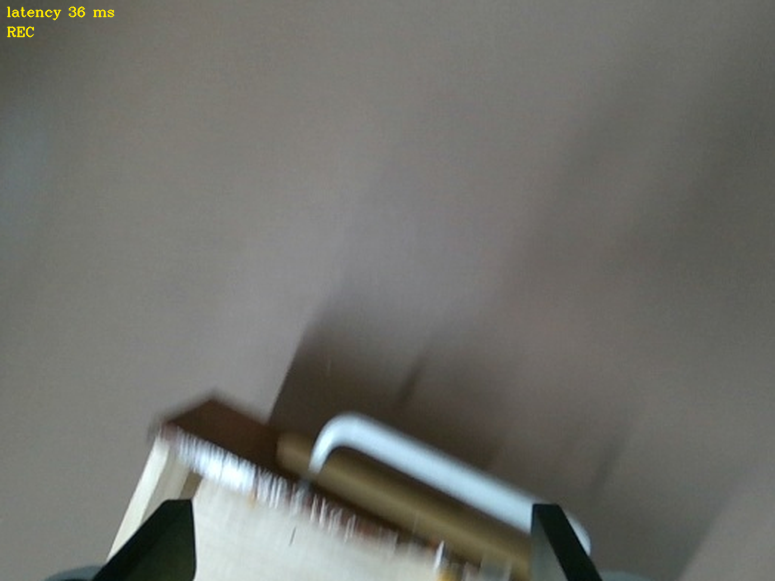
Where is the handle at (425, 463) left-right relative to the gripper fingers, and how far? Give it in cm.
right: 2.3
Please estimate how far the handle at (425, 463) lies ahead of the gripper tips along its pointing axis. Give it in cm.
14.7
